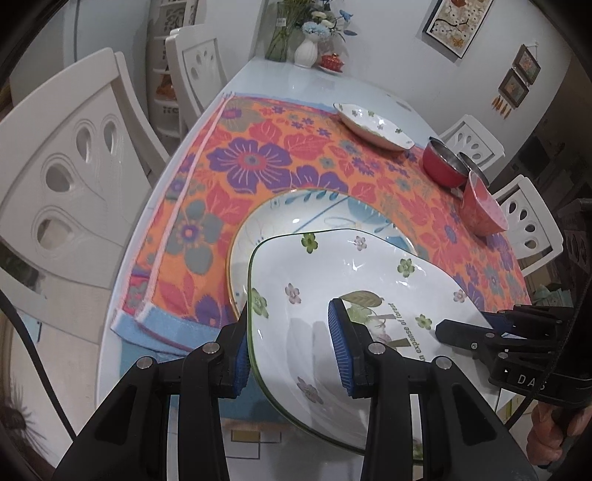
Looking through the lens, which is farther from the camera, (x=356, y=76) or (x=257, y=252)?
(x=356, y=76)

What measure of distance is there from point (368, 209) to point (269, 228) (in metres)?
0.116

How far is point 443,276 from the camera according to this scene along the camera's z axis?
183 mm

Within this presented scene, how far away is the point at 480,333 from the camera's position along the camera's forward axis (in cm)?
10.8

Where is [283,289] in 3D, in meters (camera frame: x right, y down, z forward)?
(-0.006, 0.026, 0.141)

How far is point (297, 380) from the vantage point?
0.105 m

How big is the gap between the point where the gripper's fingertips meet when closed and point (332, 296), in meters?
0.048

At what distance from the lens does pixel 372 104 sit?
0.626m

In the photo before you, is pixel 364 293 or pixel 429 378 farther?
pixel 364 293

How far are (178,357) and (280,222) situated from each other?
0.501 ft

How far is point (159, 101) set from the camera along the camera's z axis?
737mm

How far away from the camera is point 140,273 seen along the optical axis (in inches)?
6.56

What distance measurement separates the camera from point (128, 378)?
2.09 inches

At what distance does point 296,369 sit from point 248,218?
0.420ft

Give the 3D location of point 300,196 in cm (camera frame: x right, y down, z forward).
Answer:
(0.8, -5.3, 23.2)

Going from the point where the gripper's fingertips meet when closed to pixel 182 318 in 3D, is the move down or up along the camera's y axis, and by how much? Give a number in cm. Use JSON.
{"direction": "down", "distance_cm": 2.0}

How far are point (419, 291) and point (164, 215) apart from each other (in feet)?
0.859

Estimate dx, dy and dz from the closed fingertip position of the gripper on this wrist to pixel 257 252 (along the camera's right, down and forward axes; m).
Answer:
(-0.022, -0.031, 0.005)

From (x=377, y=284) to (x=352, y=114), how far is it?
435 millimetres

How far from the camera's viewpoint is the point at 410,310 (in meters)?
0.177

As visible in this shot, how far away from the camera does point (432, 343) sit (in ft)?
0.472

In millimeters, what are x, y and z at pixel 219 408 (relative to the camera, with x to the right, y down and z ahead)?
(-56, 122, 134)

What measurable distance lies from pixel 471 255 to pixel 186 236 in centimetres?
42.9

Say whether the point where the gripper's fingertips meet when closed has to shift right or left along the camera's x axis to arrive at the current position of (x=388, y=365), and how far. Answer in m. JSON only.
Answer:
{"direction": "right", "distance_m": 0.033}

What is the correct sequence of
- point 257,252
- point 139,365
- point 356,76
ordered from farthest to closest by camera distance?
point 356,76
point 257,252
point 139,365

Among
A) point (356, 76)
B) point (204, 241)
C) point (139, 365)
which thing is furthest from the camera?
point (356, 76)
